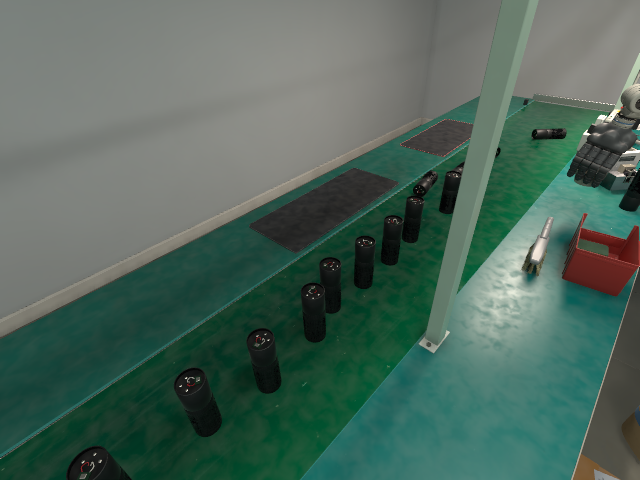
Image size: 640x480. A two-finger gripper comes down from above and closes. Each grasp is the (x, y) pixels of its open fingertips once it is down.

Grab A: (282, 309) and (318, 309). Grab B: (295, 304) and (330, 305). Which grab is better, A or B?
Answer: B

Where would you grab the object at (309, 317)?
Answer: [[297, 301], [328, 298]]

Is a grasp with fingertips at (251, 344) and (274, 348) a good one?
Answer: No

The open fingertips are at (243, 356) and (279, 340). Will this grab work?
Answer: Yes

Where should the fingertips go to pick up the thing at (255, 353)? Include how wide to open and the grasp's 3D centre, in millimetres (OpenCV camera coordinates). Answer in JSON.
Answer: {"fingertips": [[243, 353], [280, 343]], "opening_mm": 81, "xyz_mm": [-127, 240, 772]}

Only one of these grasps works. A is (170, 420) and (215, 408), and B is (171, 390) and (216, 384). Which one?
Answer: B

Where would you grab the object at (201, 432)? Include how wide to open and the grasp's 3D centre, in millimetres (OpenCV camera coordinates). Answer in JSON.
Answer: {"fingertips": [[173, 401], [213, 379]], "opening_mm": 81, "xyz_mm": [-250, 299, 697]}

